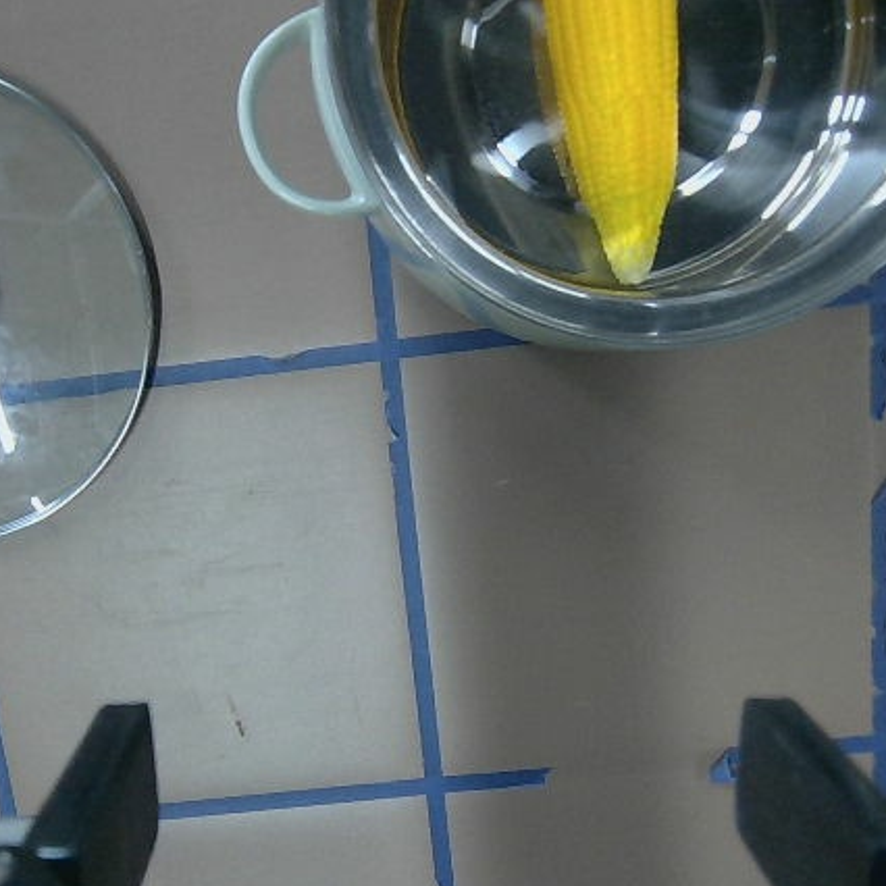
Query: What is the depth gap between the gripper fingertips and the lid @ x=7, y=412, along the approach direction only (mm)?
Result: Approximately 336 mm.
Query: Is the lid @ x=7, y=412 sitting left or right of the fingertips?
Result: Left.
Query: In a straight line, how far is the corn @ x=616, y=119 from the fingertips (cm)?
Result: Approximately 29 cm.
